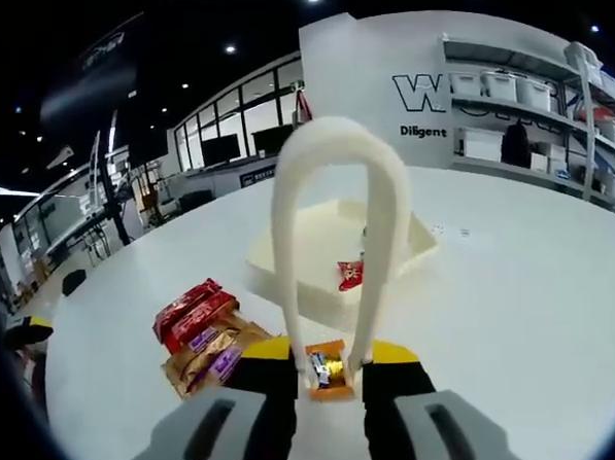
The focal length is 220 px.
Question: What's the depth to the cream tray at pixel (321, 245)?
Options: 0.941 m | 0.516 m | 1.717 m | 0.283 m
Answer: 0.283 m

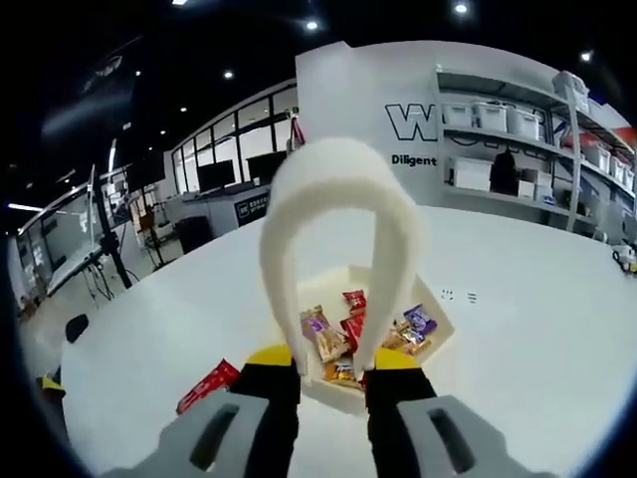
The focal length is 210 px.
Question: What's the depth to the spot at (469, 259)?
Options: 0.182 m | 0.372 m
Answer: 0.372 m

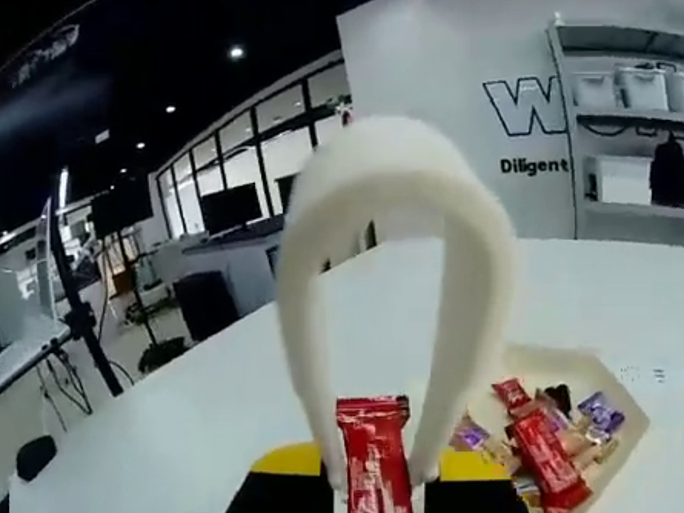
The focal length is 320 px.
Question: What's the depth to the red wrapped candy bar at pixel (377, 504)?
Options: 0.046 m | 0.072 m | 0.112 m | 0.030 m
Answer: 0.072 m

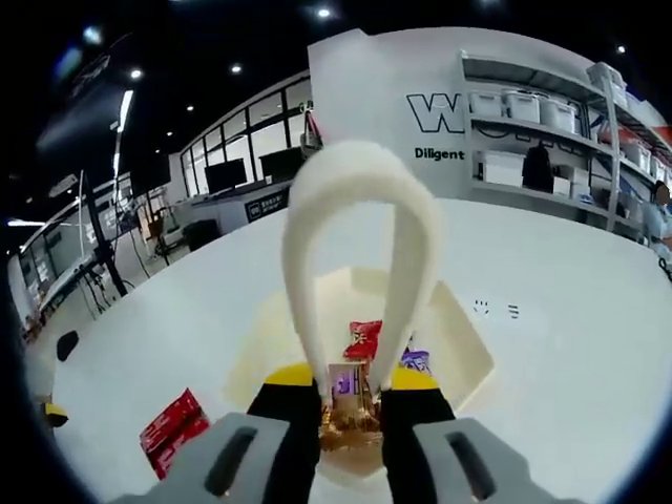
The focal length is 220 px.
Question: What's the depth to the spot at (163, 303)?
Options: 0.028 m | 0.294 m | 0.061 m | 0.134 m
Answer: 0.294 m

